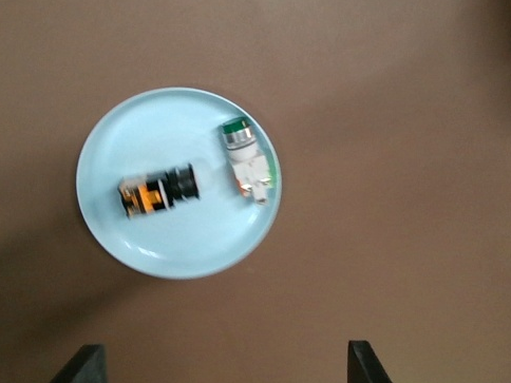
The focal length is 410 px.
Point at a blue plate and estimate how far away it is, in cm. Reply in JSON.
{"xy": [162, 129], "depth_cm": 37.3}
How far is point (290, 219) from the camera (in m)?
0.430
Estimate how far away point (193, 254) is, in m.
0.418
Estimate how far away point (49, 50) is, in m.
0.337
